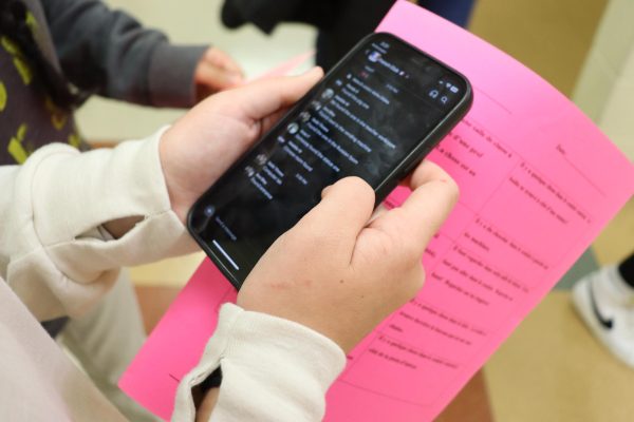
The black smartphone at 332,147 — depth in cm? Leave out the unit.
Answer:
37.5
What's the range from the camera to point 35,38 in cm? Leave out the unit.
Answer:
43.8
Judging by depth only, is point 34,114 nearer to the viewer than point 349,261? Answer yes or no.
Answer:
no
